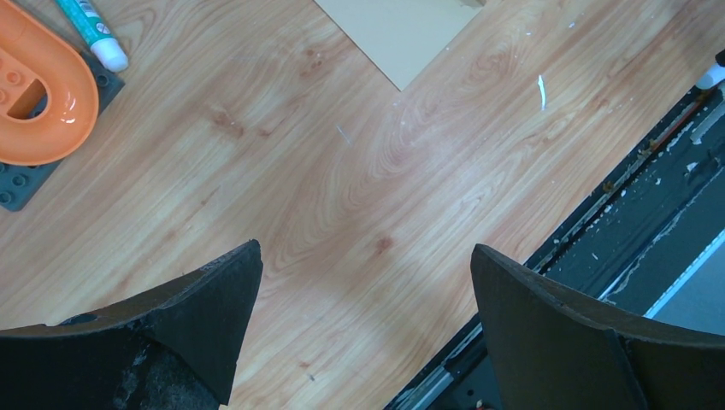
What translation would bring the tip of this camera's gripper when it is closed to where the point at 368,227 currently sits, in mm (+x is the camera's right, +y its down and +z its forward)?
(1, 0, 184)

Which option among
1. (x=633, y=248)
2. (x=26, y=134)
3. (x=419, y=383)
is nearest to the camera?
(x=26, y=134)

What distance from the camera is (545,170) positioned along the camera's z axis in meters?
0.359

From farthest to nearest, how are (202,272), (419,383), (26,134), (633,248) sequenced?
(633,248) → (419,383) → (26,134) → (202,272)

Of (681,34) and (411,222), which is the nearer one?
(411,222)

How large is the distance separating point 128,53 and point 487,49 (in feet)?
0.997

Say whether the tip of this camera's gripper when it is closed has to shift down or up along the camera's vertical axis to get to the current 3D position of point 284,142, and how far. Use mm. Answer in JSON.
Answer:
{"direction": "up", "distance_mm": 74}

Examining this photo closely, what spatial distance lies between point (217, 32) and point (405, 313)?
0.293 m

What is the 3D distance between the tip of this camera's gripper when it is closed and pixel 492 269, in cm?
5.0

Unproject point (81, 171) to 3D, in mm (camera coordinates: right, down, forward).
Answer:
(-228, -30, 289)

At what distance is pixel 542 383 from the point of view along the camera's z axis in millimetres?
88

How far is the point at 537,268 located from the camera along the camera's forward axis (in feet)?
1.205

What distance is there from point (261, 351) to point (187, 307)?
0.265m

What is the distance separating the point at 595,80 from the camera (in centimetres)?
36.0

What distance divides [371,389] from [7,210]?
0.335 m

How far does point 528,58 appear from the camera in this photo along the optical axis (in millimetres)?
346

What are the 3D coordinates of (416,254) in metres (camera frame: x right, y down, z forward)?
(0.044, 0.043, 0.344)

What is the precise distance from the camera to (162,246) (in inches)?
11.99

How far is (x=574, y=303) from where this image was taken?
0.087m

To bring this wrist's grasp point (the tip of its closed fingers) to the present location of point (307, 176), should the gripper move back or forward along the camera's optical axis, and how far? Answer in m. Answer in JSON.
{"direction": "forward", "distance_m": 0.171}

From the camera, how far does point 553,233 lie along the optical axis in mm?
367

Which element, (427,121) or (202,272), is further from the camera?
(427,121)

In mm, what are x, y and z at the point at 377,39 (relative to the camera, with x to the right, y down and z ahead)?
(7, -147, 319)

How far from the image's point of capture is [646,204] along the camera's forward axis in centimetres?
38.2

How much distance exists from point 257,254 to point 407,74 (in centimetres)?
24.1

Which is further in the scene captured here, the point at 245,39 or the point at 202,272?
the point at 245,39

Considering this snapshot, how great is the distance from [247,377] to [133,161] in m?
0.208
